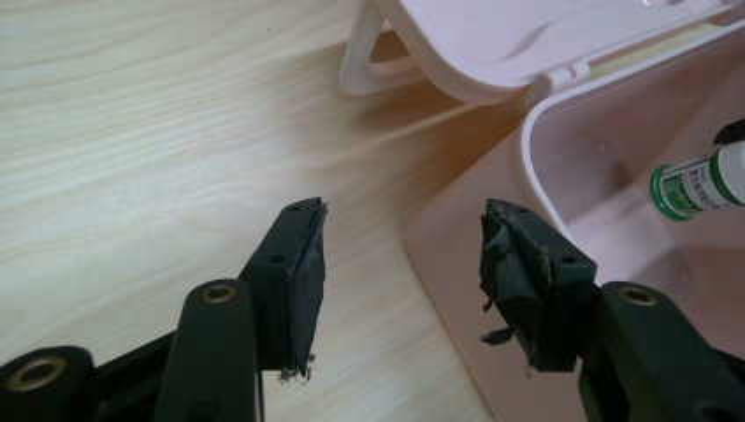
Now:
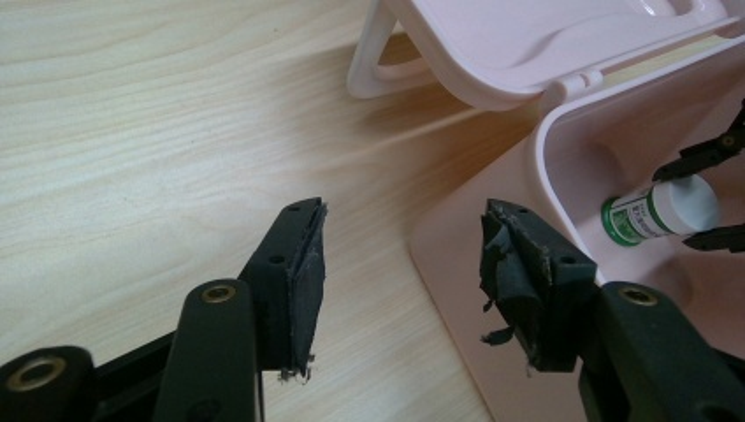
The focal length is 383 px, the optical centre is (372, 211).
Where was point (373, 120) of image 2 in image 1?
[367, 117]
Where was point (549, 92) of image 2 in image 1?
[535, 85]
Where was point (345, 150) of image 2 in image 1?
[339, 148]
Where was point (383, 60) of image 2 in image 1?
[375, 58]
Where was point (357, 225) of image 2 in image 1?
[353, 223]
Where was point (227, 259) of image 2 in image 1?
[224, 259]
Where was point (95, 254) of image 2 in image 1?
[93, 256]
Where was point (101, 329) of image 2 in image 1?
[99, 330]
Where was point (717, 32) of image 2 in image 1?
[711, 20]
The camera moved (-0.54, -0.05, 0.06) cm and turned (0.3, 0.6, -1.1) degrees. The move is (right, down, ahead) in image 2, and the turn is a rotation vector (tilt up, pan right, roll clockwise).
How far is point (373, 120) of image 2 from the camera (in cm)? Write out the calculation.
Match in image 1: (367, 117)
Lens distortion: small
Without the rotation = (367, 117) rotated by (-0.3, -0.6, 1.1) degrees = (365, 119)
Parallax in x = 365 − 373 = -8 px, too small to triangulate
Estimated depth ≈ 25.7 cm
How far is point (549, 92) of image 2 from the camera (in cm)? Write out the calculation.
Match in image 1: (535, 85)
Lens distortion: small
Without the rotation = (535, 85) rotated by (-0.3, -0.6, 1.1) degrees = (532, 91)
Parallax in x = 532 − 549 = -17 px
Pixels from centre = 532 − 372 = 160 px
Depth = (focal length × move right − pixels from centre × move ahead) ÷ parallax = (383 × (-0.54) − 160 × 0.06) ÷ (-17) = (-206.82 − 9.6) ÷ (-17) = -216.42 ÷ (-17) = 12.7 cm
